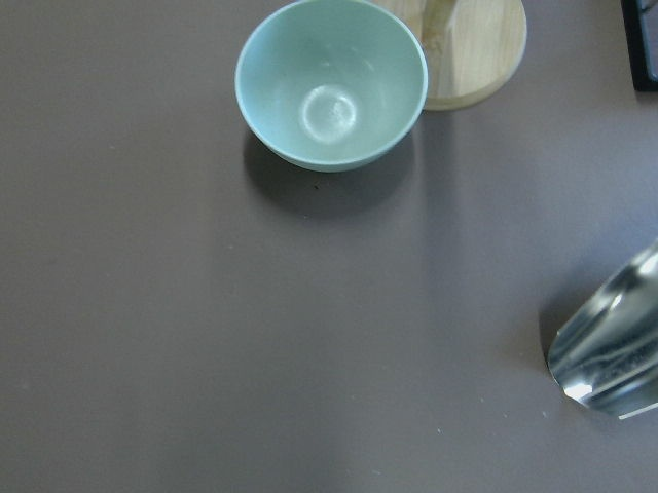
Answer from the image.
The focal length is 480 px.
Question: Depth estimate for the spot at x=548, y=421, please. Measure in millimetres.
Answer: The spot at x=548, y=421 sits about 332 millimetres away.

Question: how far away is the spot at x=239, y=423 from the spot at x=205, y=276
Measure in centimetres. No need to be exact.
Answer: Roughly 11 centimetres.

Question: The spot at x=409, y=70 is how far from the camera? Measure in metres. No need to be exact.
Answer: Estimated at 0.34 metres.

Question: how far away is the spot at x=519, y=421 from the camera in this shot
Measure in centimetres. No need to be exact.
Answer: Estimated at 33 centimetres.

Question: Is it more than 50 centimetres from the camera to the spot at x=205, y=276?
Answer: No

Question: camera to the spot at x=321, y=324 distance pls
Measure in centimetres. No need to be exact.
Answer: It's 35 centimetres away.

